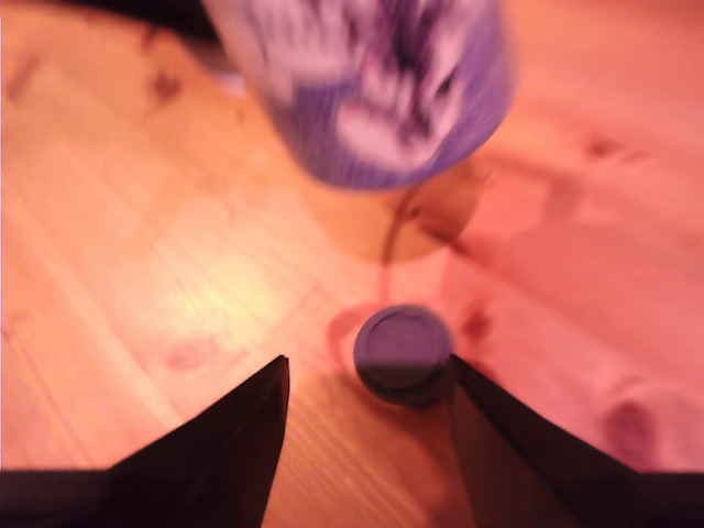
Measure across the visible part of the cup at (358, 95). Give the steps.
Actual span ≈ 7.3 cm
Edge pixels: (260, 95), (510, 95)
Span in pixels = 510 - 260 = 250 px
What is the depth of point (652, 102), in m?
0.260
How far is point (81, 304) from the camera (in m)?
0.279
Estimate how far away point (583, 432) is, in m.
0.186
